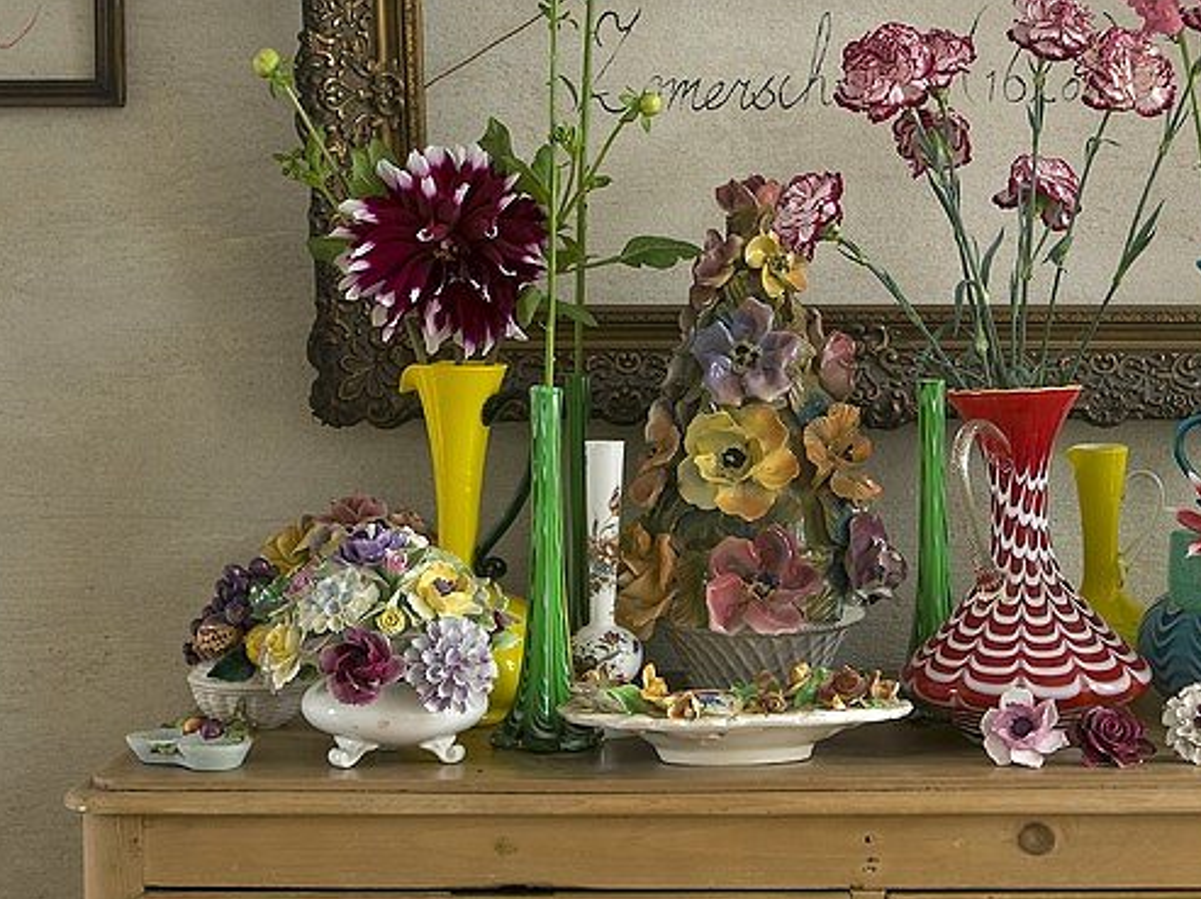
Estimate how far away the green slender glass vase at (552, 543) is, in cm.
145.0
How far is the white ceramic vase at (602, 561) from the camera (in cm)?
152.4
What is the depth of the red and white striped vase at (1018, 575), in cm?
144.4
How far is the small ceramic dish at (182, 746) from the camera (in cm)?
138.5
